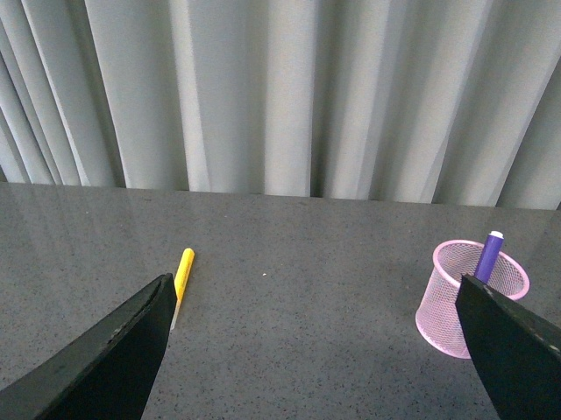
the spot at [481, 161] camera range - 63 cm
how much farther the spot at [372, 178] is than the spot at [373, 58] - 14 cm
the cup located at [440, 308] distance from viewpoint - 36 cm
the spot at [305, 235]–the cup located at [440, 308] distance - 24 cm
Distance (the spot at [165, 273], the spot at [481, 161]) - 57 cm
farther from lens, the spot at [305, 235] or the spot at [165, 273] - the spot at [305, 235]
